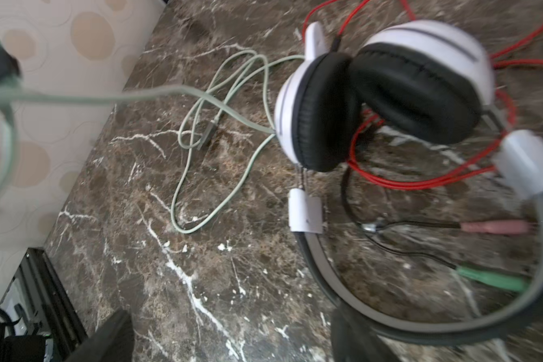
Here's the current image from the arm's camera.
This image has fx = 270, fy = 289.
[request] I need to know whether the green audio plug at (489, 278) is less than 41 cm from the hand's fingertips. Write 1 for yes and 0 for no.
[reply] 1
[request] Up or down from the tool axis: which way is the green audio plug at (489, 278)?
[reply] Move down.
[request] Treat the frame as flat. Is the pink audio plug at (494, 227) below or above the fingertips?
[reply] In the frame, the pink audio plug at (494, 227) is above the fingertips.
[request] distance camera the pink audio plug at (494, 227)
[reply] Its depth is about 19 cm.
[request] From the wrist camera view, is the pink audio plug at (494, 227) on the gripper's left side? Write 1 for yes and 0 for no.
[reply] 0
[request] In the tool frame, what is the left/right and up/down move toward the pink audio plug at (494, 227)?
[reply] You'd move 19 cm right and 4 cm down.
